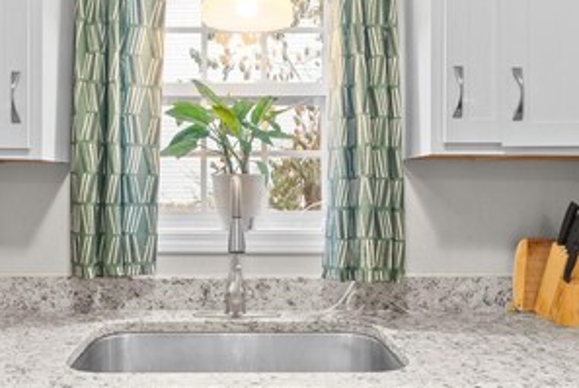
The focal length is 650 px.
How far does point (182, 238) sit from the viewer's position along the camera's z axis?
2.14 m

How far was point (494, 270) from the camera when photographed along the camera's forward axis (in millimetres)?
2179

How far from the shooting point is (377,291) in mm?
2112

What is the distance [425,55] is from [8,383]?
1368 millimetres

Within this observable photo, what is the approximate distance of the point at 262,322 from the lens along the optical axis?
6.49 ft

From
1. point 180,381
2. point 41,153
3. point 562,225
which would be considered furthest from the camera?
point 562,225

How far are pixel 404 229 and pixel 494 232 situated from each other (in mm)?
312

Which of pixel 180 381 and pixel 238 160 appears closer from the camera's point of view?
pixel 180 381

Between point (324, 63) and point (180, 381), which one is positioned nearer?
point (180, 381)

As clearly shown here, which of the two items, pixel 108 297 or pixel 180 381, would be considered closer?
pixel 180 381

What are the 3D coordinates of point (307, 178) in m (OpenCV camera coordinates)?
(0.06, -0.06, 2.28)

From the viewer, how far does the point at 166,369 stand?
1.95 m

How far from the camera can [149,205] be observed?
6.57 feet

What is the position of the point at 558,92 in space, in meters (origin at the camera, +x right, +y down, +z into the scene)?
(0.73, -0.28, 1.83)

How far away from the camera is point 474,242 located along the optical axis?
2182 mm

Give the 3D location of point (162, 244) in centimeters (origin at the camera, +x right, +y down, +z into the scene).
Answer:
(-42, 17, 213)

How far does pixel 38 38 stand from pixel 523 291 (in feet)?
5.33

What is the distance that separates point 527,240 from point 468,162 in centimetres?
30

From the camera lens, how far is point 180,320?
1.95 meters

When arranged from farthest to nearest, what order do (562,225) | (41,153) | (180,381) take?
1. (562,225)
2. (41,153)
3. (180,381)

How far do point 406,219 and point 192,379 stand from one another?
1.00 meters

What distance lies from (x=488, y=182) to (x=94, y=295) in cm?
132

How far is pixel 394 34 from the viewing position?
2033 millimetres
